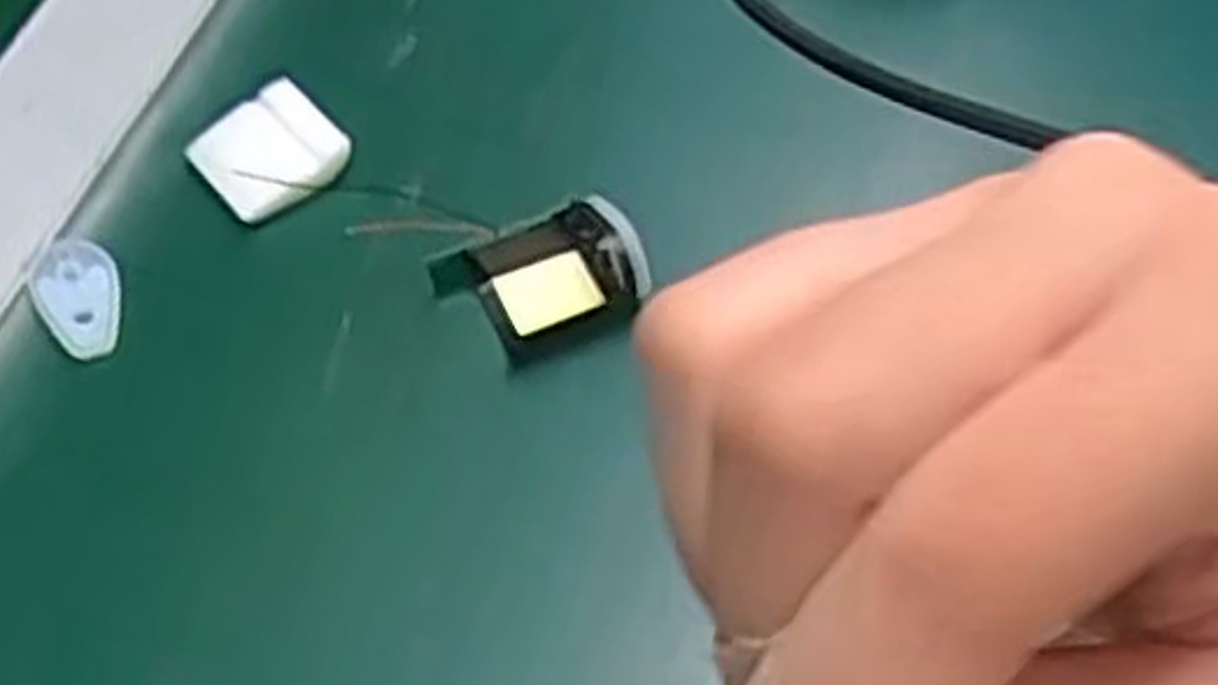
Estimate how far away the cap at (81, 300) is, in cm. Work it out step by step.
Opposite edges: (80, 237), (80, 364)
True span ~ 3.4 cm
Span in the image = 364 - 237 = 127 px
Focal length ~ 1490 px
Depth = focal length * true span / span in the image = 1490 * 3.4 / 127 = 39.9 cm
